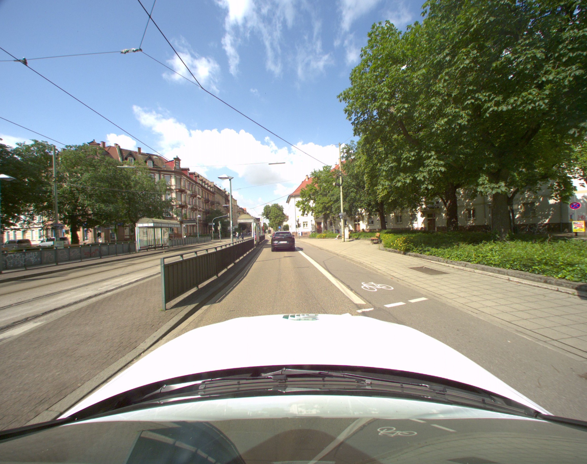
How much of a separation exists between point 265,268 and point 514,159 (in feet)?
36.6

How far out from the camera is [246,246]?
556 inches

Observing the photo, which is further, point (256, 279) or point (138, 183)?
point (138, 183)

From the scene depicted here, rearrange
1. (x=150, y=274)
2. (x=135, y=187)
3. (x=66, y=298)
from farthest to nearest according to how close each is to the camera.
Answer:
(x=135, y=187) → (x=150, y=274) → (x=66, y=298)

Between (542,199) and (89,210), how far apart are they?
4957cm

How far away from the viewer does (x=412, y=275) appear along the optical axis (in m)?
6.95

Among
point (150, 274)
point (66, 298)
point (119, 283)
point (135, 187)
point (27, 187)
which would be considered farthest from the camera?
point (135, 187)

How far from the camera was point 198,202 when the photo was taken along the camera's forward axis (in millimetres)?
62906

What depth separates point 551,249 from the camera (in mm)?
6768

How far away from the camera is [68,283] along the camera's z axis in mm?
7193

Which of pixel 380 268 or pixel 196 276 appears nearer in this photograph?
pixel 196 276

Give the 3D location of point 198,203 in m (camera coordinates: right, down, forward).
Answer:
(-28.45, -7.63, 62.93)

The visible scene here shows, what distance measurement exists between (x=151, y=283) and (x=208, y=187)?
76.0 metres

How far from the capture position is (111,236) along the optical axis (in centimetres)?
4266

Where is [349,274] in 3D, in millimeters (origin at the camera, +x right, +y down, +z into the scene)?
(1779, 1488, 7598)

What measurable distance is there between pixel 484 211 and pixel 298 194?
3621 cm

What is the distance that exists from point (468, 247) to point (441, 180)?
3010mm

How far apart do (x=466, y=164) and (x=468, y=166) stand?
1.96ft

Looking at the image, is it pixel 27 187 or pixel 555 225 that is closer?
pixel 27 187

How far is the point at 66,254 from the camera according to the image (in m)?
12.2

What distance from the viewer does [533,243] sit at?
25.0ft

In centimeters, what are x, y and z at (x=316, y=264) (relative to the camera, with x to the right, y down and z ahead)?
(82, 149, 980)

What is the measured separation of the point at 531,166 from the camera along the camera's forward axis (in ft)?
23.6
